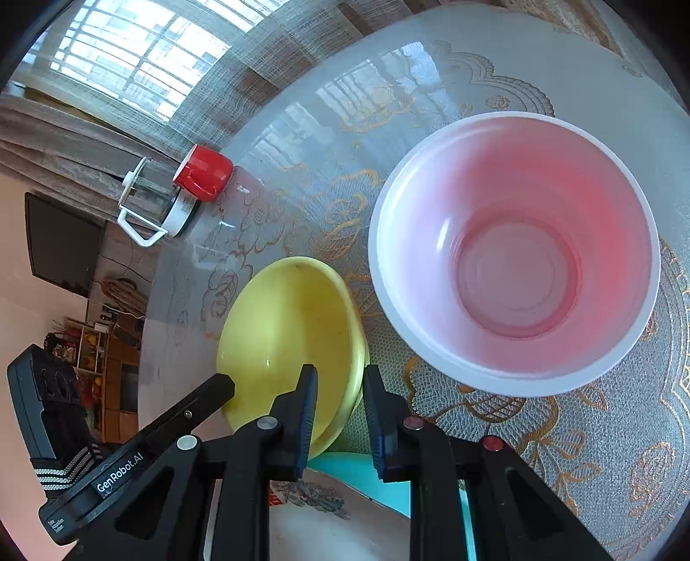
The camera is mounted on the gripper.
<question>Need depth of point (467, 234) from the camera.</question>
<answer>Point (467, 234) sits about 12.6 centimeters away.</answer>
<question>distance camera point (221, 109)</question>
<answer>It's roughly 62.7 centimeters from the lens.</answer>
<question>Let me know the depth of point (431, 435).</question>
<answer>Estimated at 7.1 centimeters.</answer>
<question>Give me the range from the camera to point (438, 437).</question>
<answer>That's 7.0 centimeters.</answer>
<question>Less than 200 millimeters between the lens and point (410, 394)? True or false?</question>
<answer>True</answer>
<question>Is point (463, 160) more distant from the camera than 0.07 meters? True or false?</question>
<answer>True</answer>
